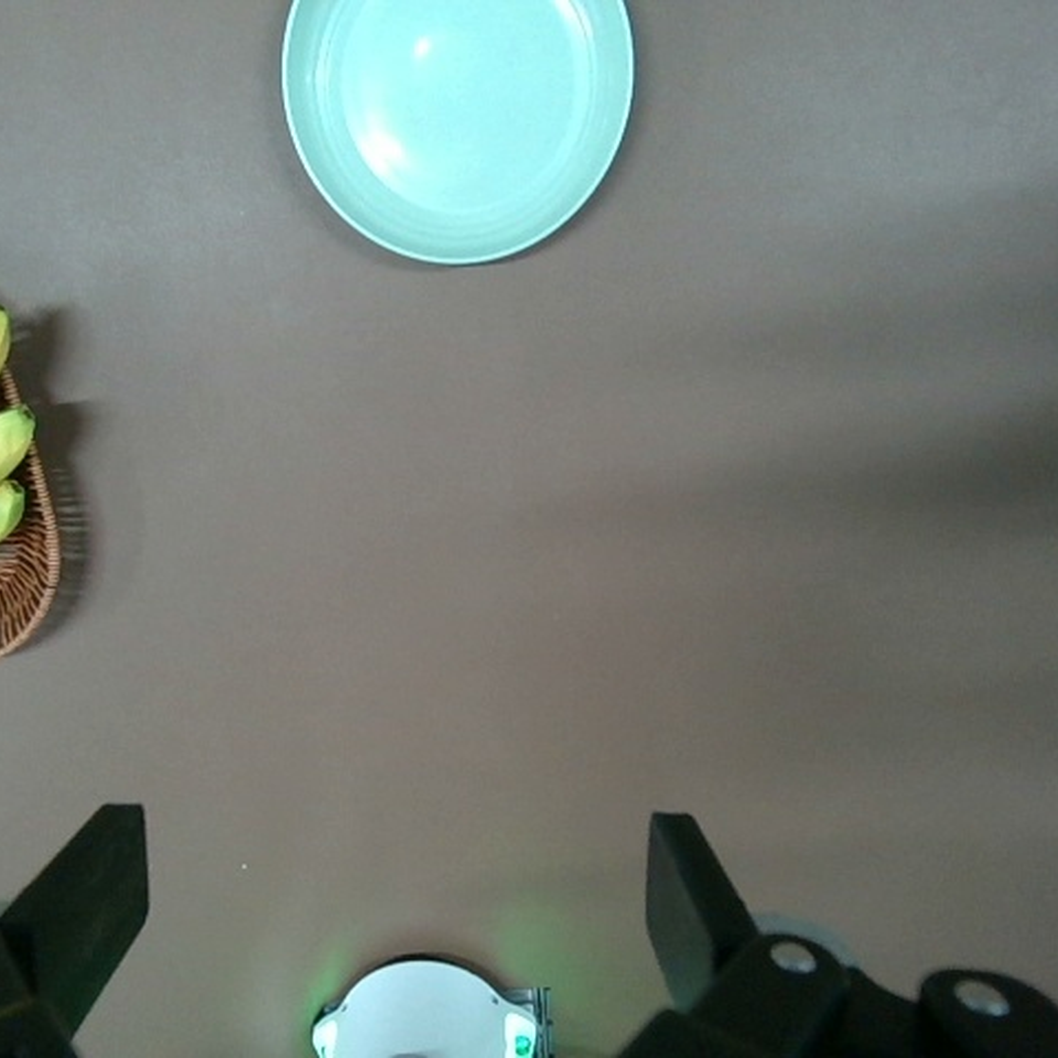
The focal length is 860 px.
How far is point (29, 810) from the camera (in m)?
0.670
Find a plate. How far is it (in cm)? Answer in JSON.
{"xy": [457, 126], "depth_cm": 50.4}
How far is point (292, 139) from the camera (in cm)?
51.2
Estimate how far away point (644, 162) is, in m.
0.512
